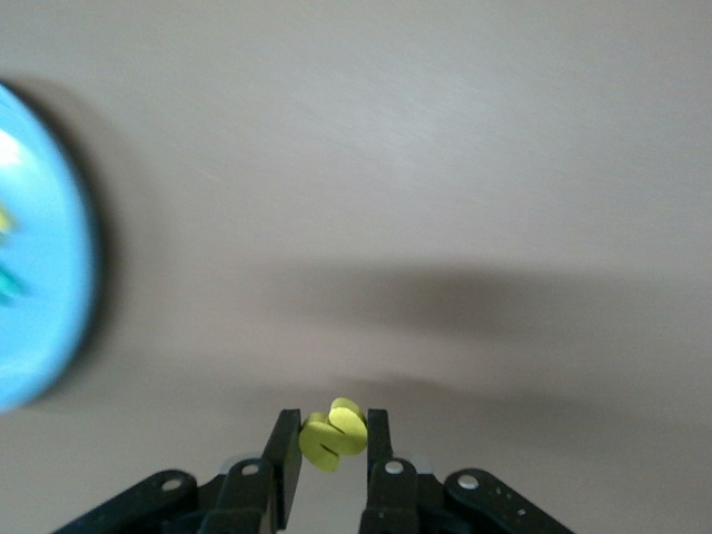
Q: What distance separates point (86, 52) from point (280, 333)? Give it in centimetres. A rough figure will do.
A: 18 centimetres
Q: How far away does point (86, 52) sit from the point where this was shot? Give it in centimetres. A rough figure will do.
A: 23 centimetres
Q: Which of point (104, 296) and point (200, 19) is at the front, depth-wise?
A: Point (200, 19)
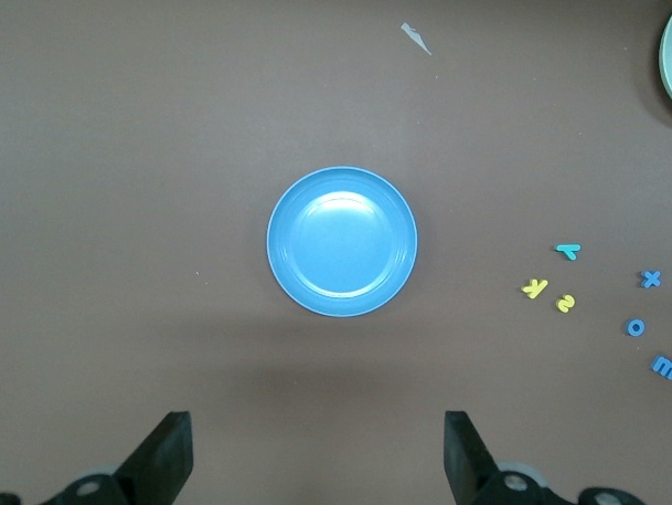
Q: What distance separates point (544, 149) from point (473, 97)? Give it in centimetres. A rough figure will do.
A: 12 centimetres
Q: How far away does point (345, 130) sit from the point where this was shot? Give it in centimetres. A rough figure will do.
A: 58 centimetres
